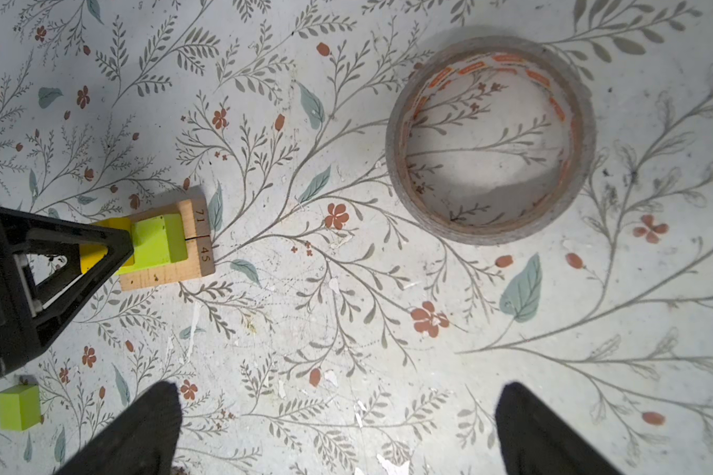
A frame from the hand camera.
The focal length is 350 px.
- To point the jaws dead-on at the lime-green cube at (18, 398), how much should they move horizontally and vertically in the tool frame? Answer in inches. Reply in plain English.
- To center the lime-green cube at (18, 398) on the tool axis, the gripper moves 10.6 inches to the left and 7.5 inches down.
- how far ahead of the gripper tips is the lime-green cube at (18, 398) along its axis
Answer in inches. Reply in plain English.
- The axial distance from the jaws to the lime-green cube at (18, 398) is 5.4 inches.
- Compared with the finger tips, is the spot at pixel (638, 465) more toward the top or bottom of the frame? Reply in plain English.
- The spot at pixel (638, 465) is nearer the bottom of the frame than the finger tips.
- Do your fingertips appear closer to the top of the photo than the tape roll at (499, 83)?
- Nope.
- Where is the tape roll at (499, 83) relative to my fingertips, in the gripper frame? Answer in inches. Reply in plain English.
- Using the gripper's own axes, the move from the fingertips to the tape roll at (499, 83) is 3.4 inches to the right, 2.2 inches up and 5.0 inches forward.
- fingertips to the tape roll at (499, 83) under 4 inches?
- Nope.
